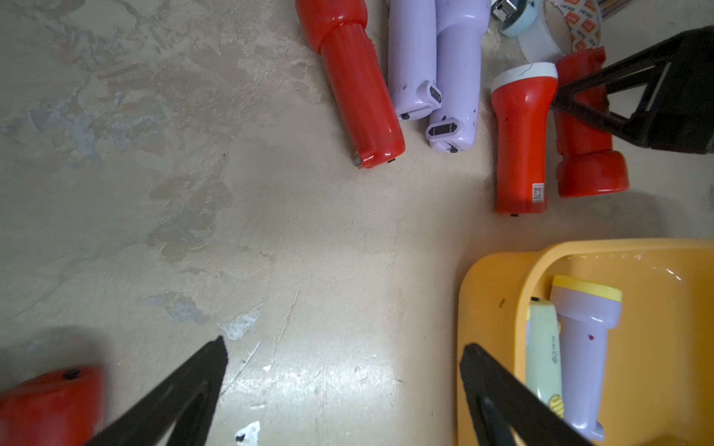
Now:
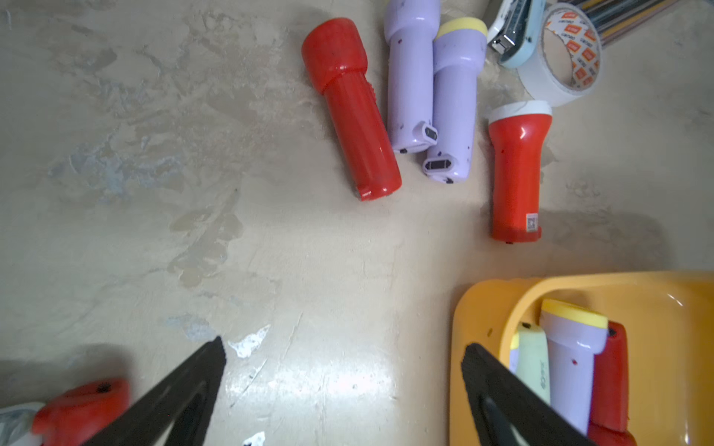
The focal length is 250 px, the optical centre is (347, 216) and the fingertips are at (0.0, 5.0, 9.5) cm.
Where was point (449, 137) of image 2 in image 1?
[454, 100]
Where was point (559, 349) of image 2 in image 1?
[572, 323]
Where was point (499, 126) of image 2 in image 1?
[503, 93]
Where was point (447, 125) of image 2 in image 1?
[451, 88]
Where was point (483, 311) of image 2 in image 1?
[492, 285]
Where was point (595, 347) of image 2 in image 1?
[609, 322]
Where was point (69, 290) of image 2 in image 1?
[30, 264]
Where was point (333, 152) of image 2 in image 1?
[330, 117]
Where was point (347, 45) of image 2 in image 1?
out of view
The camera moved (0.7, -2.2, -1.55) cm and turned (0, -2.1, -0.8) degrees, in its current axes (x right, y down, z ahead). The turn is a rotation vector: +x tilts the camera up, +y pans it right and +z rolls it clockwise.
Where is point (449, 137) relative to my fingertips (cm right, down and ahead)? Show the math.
Same point in image 1: (454, 100)
Lens distortion: small
Corrected for the turn = (454, 100) rotated by (0, 2.1, 0.8) degrees = (467, 100)
Shift in y = 100 - 137 = -37 px
Pixels from centre = 100 - 216 = -116 px
Depth = (focal length · move down - pixels from centre · move ahead) / shift = (250 · (-2.2) - (-116) · (-1.55)) / (-37) = (-550 - 179.8) / (-37) = -729.8 / (-37) = 19.7 cm
Right of the camera ≈ 8.1 cm
Down from the camera ≈ -5.9 cm
Offset = (right, down, depth) - fingertips = (8.1, -5.9, 19.7) - (0.0, 5.0, 9.5) = (8.1, -10.9, 10.2) cm
Between the fingers? no
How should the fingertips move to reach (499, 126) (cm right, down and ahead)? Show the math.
Same point in image 1: (503, 93)
Lens distortion: small
Corrected for the turn = (503, 93) rotated by (0, 2.1, 0.8) degrees = (518, 92)
Shift in y = 92 - 126 = -34 px
Pixels from centre = 92 - 216 = -124 px
Depth = (focal length · move down - pixels from centre · move ahead) / shift = (250 · (-2.2) - (-124) · (-1.55)) / (-34) = (-550 - 192.2) / (-34) = -742.2 / (-34) = 21.8 cm
Right of the camera ≈ 13.3 cm
Down from the camera ≈ -7.4 cm
Offset = (right, down, depth) - fingertips = (13.3, -7.4, 21.8) - (0.0, 5.0, 9.5) = (13.3, -12.4, 12.3) cm
Between the fingers? no
